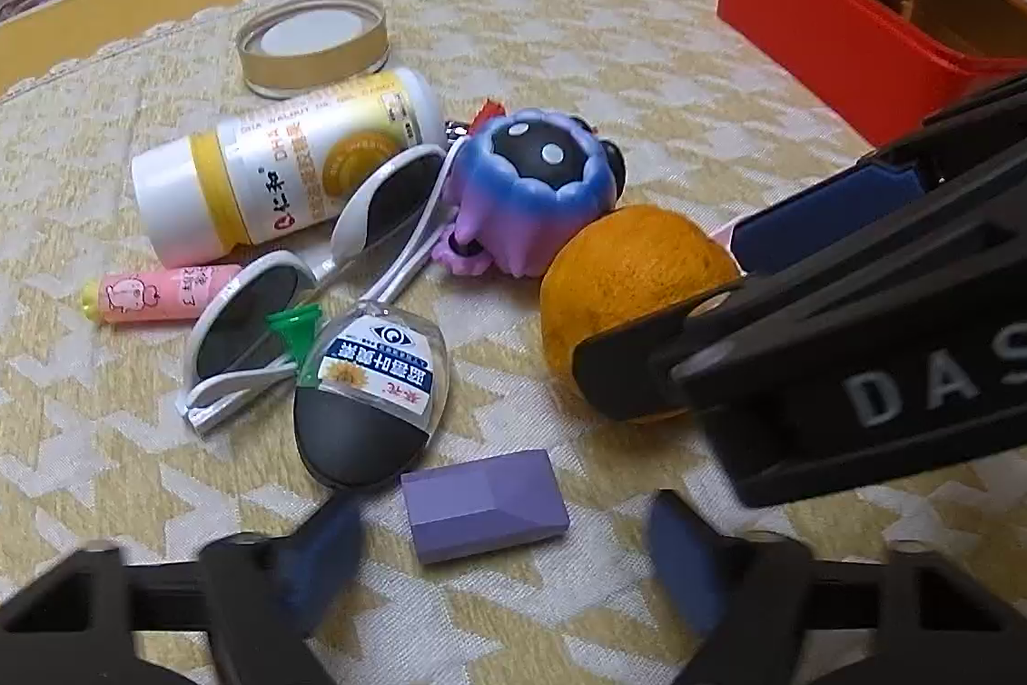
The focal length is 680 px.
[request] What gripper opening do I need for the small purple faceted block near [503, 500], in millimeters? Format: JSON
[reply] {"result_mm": 21}
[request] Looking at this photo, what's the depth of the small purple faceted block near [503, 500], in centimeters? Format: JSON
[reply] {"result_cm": 15.3}
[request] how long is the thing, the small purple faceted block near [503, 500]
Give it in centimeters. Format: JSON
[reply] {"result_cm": 3.6}
